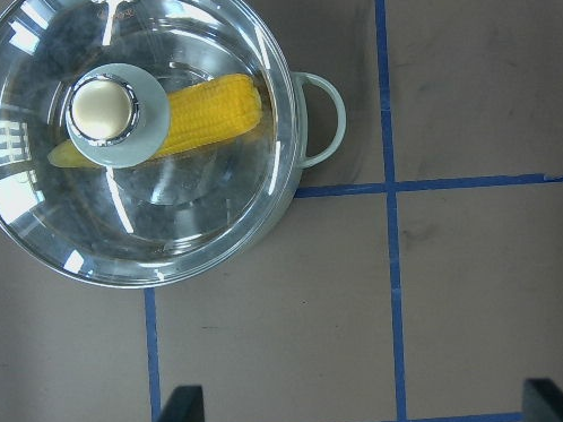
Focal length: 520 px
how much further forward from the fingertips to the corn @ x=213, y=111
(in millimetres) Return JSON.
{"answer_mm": 267}

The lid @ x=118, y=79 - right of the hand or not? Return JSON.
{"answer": false}

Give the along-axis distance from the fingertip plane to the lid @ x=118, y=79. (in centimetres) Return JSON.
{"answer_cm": 17.3}

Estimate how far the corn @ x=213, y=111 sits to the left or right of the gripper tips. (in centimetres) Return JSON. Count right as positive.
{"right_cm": -9.8}

